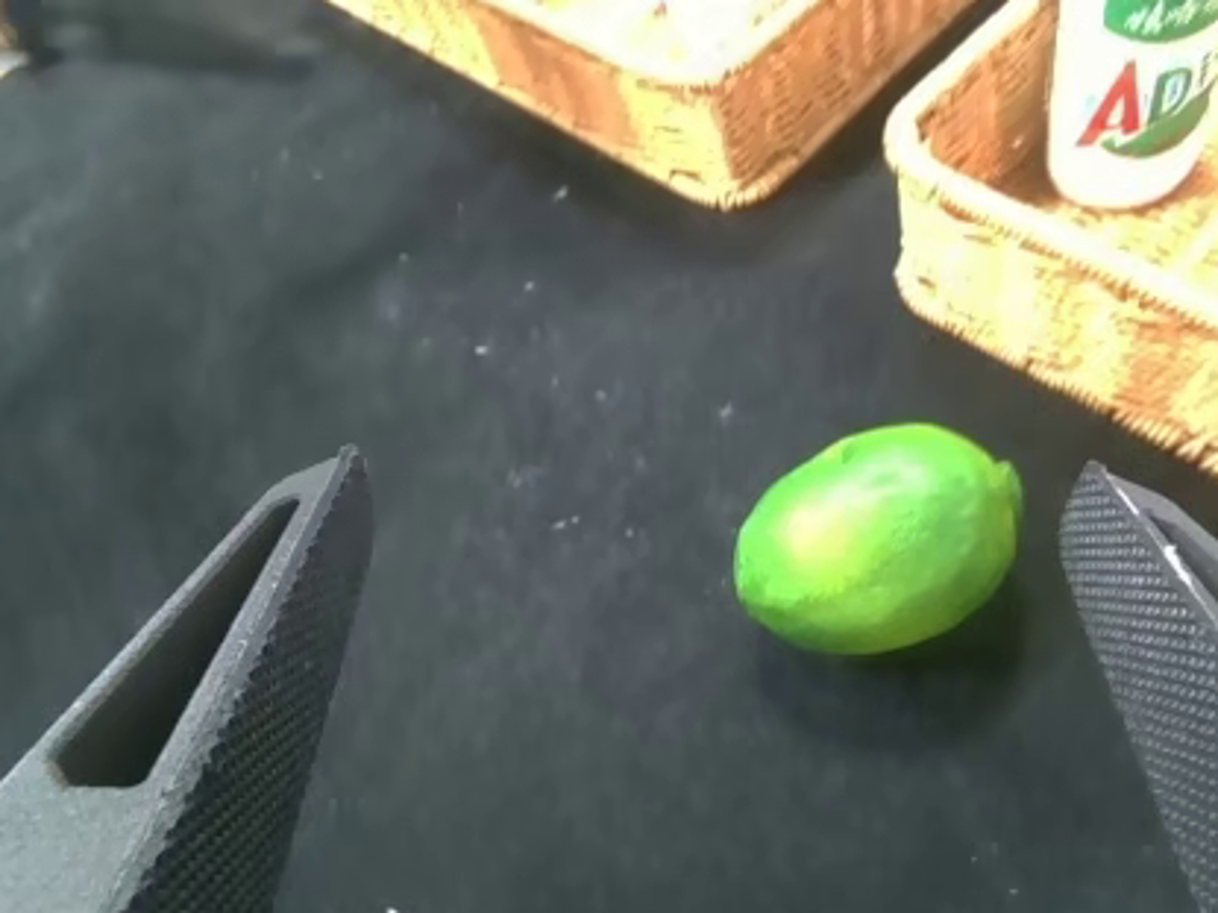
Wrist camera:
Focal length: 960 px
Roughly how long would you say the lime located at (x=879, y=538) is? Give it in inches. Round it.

3 in

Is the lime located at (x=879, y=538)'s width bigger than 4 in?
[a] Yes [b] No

[b] No

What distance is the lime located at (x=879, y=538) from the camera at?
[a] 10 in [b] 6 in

[a] 10 in

